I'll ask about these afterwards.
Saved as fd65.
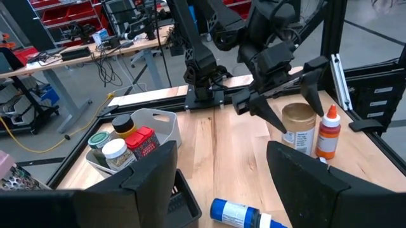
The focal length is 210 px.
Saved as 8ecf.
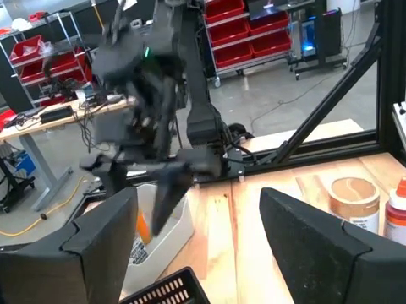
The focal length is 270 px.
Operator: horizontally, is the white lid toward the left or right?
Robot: right
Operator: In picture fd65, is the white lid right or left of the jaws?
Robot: left
